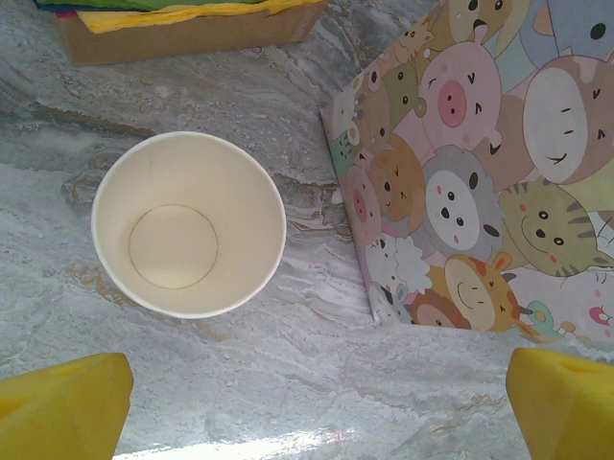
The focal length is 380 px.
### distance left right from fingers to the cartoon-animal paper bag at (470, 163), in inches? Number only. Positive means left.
-3.4

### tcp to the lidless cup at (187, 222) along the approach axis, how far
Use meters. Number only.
0.181

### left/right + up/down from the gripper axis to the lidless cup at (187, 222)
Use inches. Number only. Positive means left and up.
3.7, -1.6

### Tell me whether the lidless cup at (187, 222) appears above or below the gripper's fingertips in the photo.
above

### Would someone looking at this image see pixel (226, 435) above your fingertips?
no

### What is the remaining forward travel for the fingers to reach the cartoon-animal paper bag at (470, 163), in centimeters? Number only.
13.8

